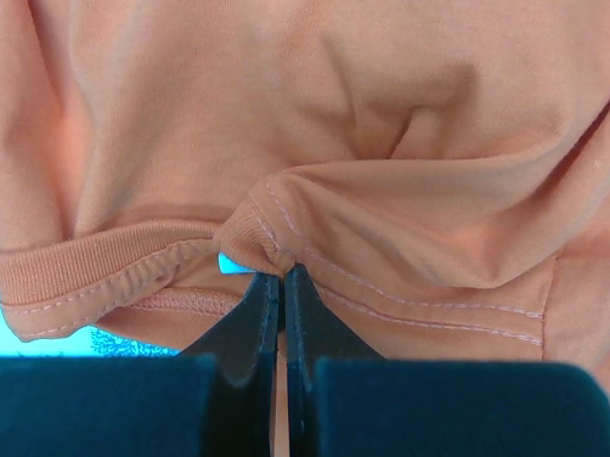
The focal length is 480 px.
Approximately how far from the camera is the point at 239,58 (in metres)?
0.139

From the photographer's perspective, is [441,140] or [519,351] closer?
[441,140]

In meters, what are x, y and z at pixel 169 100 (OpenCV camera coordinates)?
(-0.042, -0.040, 0.144)

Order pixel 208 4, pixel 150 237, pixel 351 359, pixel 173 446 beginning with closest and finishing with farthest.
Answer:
pixel 173 446 → pixel 351 359 → pixel 208 4 → pixel 150 237

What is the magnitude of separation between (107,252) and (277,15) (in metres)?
0.090

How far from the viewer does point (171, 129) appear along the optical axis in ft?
0.491

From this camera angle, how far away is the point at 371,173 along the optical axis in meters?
0.142

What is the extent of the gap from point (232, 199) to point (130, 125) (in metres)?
0.040

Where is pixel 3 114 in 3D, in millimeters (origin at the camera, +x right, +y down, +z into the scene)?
(-95, -36, 144)

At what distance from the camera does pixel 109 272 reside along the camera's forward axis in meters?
0.155

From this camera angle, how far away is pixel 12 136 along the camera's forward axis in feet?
0.478

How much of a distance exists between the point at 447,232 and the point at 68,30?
13.8cm

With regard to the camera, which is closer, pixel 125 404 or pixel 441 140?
pixel 125 404

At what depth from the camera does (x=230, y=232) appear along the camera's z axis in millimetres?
144

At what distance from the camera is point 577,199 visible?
5.40 inches

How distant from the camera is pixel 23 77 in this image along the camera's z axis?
0.147 meters

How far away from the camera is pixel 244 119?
0.150m

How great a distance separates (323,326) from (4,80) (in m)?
0.128

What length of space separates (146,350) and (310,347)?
0.165 metres

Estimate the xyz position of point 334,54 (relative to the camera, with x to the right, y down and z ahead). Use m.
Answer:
(0.008, -0.048, 0.130)

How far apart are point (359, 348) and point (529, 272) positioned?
0.325 feet

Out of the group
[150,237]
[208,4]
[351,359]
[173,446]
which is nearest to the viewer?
[173,446]

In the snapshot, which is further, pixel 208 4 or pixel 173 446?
pixel 208 4
